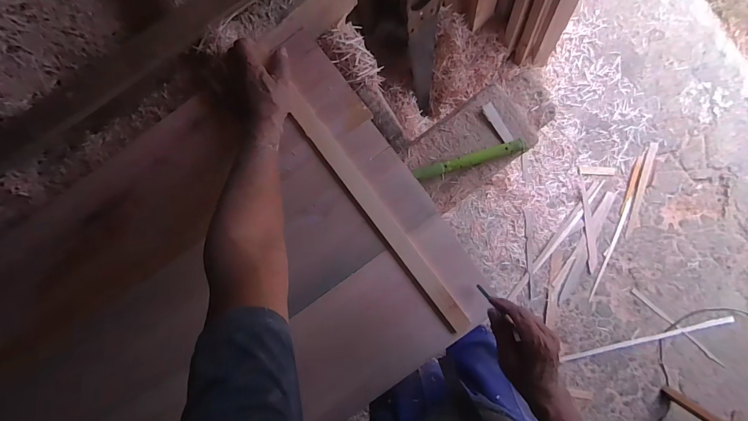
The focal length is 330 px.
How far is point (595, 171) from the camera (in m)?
1.313
